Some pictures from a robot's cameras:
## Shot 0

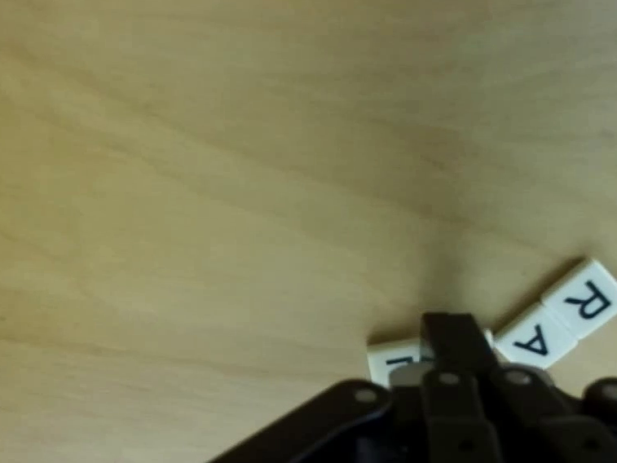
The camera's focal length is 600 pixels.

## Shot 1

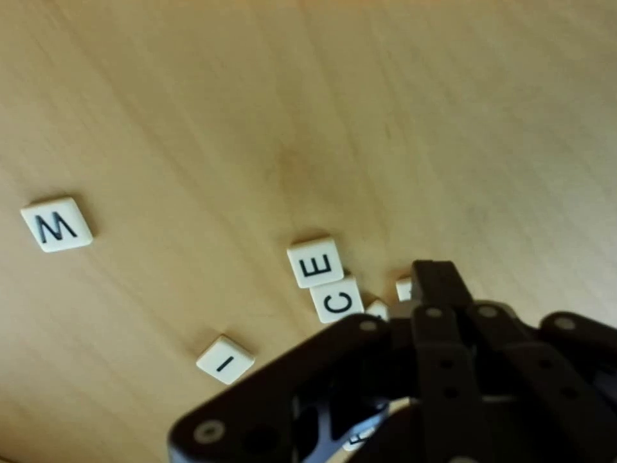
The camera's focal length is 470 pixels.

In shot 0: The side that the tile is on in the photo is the right.
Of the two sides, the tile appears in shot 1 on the left.
